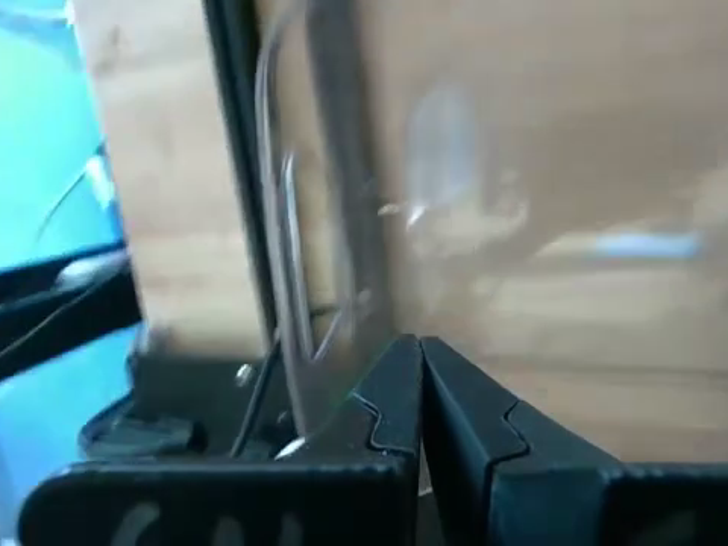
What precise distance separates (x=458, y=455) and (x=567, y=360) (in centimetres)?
19.5

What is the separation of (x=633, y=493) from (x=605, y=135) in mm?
212

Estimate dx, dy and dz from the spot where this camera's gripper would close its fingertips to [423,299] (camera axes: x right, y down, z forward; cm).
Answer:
(1.9, -0.5, 15.9)

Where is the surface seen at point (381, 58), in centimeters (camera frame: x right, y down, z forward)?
(0.9, -10.7, 24.5)

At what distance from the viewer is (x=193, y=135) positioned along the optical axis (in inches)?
11.74

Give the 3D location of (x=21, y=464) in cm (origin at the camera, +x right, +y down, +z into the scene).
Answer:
(-136.4, 76.7, 198.3)

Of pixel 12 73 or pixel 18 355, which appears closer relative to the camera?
pixel 18 355

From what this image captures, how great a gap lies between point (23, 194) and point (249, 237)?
1.849 metres

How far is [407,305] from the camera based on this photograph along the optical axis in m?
0.273

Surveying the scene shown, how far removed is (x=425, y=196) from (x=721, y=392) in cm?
16.7

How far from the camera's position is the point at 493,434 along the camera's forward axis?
64mm

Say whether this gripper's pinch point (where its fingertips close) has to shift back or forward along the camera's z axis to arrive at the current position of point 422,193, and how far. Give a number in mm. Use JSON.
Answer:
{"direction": "forward", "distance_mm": 144}

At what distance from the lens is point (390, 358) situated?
0.091 metres

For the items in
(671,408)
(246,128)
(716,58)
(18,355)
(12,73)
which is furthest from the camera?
(12,73)

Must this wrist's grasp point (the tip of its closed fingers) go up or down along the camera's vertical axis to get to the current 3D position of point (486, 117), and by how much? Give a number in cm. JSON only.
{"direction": "up", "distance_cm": 9.4}

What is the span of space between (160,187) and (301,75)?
12.6cm

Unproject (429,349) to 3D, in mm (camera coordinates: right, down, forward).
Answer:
(13, 15, 97)

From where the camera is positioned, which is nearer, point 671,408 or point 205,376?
point 671,408

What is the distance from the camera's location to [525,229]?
23.7 centimetres

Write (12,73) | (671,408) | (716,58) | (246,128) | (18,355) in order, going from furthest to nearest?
(12,73) > (18,355) > (246,128) > (671,408) > (716,58)

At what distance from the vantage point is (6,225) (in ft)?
5.975

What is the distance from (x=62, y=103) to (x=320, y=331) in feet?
5.454

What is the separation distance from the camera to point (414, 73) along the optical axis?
9.44 inches

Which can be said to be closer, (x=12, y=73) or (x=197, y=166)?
(x=197, y=166)

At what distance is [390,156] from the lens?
255 millimetres

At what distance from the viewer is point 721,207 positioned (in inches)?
7.91

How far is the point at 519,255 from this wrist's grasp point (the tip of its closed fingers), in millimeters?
149
